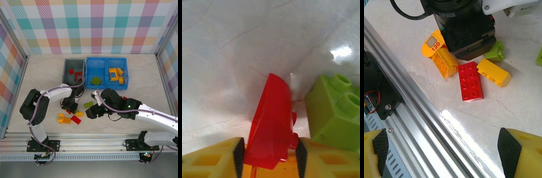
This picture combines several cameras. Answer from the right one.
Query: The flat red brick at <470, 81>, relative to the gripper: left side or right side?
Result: Right.
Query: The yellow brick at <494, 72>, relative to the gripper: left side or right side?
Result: Right.
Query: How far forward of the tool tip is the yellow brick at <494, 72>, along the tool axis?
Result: 16.6 cm more.
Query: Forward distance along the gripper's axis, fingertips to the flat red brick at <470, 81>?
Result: That'd be 18.6 cm.
